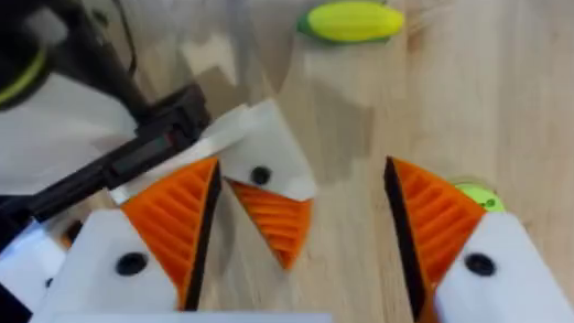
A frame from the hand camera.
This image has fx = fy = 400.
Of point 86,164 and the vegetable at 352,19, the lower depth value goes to point 86,164.
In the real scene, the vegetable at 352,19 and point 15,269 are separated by 285 mm, point to point.
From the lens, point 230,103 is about 377 mm away.
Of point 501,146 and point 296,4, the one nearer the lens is point 296,4.
